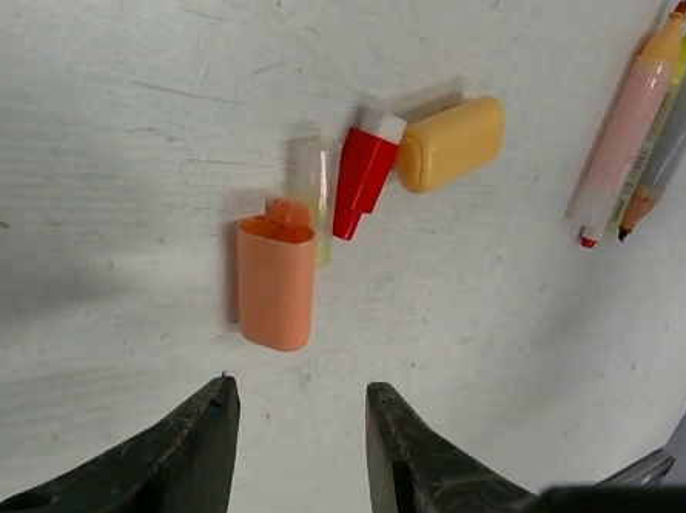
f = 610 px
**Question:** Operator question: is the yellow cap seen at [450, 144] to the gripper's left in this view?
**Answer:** No.

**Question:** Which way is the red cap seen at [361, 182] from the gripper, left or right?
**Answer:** Right.

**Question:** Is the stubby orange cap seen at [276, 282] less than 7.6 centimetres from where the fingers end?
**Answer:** Yes.

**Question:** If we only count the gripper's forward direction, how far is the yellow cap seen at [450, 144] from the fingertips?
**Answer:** 8.7 centimetres.

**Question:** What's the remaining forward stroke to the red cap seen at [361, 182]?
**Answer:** 7.2 centimetres.

